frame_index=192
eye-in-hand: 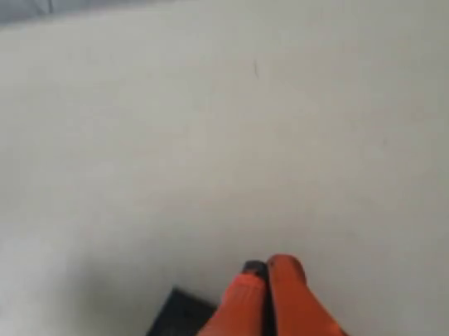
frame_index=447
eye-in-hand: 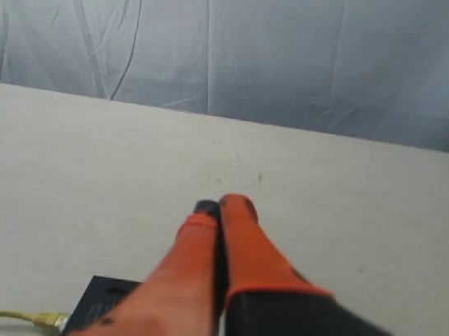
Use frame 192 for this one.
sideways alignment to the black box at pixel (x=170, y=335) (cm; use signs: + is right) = -7.2
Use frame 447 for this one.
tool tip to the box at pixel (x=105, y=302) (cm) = 26.7
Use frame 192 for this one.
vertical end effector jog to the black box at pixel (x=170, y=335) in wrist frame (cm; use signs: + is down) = 14.5
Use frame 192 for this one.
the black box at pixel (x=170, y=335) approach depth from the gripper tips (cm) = 15.2
